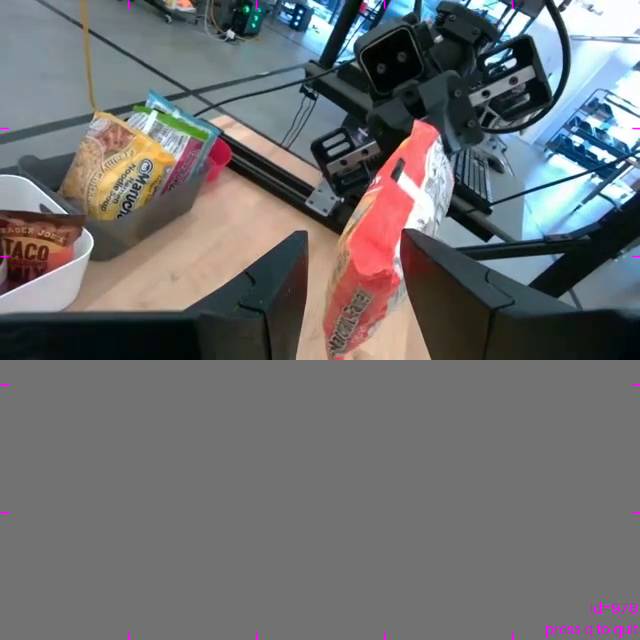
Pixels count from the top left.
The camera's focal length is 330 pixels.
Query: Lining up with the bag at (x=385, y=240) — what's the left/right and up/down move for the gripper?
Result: 12 millimeters right, 3 millimeters down
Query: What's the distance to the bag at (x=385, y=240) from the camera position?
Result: 114 millimeters
